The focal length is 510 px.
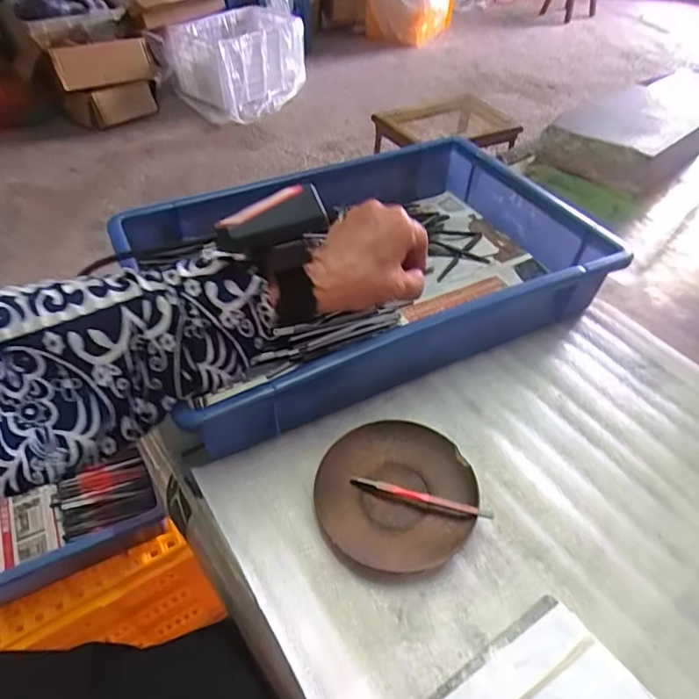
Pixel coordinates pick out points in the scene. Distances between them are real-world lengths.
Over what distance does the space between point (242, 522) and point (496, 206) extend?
458 mm

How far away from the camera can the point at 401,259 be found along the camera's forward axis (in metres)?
0.386

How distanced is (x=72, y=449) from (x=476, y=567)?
0.884 ft

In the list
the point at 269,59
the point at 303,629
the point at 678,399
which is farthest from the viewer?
the point at 269,59

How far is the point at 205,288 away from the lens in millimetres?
325

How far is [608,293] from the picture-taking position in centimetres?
53.9

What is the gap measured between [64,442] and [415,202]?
49.6 centimetres

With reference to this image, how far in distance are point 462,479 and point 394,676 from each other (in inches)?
5.45

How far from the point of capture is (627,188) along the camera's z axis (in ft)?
2.269

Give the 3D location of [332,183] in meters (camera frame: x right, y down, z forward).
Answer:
(-0.019, -0.188, 0.583)

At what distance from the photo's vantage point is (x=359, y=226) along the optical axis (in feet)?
1.233

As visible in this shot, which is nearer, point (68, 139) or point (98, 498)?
point (98, 498)

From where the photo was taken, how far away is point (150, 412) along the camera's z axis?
1.116 feet

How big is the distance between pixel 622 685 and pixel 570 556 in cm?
10.5

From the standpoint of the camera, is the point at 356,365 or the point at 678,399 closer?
the point at 356,365

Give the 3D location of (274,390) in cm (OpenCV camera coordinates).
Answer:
(-5.3, 2.9, 36.1)

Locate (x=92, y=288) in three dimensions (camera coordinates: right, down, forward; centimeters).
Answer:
(-15.2, -3.6, 30.5)

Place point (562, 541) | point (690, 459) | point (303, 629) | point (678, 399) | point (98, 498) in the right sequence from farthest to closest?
point (98, 498)
point (678, 399)
point (690, 459)
point (562, 541)
point (303, 629)

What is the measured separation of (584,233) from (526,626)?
37.8 centimetres

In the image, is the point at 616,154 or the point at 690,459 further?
the point at 616,154

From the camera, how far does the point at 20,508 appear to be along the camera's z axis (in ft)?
2.239

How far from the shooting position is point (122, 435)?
1.092ft

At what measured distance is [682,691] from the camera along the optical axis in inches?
11.90
